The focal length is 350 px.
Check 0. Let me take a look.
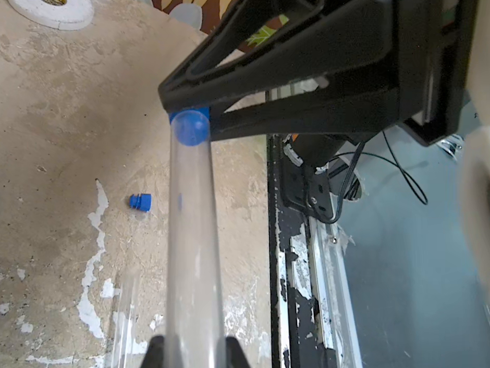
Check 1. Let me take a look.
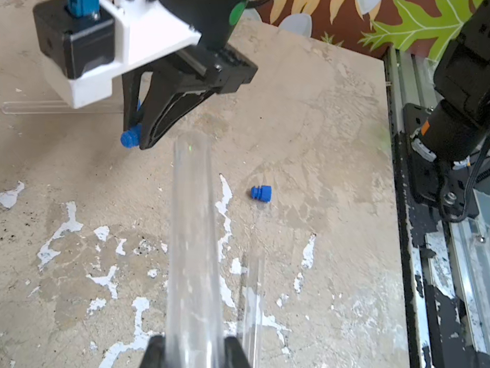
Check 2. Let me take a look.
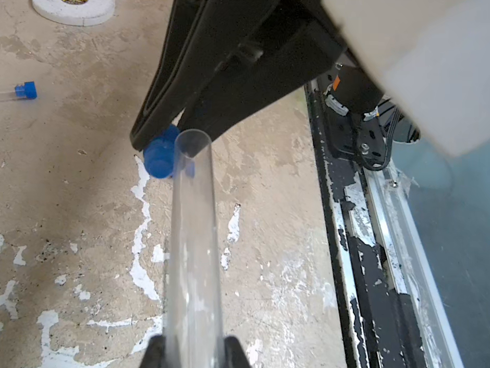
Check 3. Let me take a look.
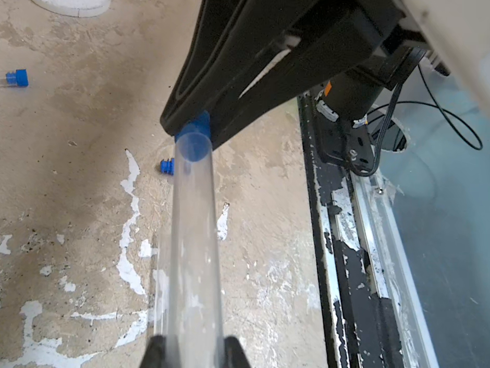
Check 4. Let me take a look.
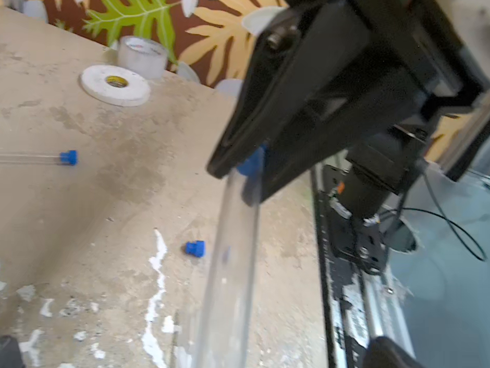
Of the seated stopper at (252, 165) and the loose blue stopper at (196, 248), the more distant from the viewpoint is the loose blue stopper.
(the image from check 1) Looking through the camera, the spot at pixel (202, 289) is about 9.2 cm away.
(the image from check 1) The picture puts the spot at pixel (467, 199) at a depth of 45.9 cm.
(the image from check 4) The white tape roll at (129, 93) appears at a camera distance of 56.9 cm.
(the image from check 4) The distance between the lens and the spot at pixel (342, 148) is 15.4 cm.
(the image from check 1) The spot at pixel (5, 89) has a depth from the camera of 39.4 cm.
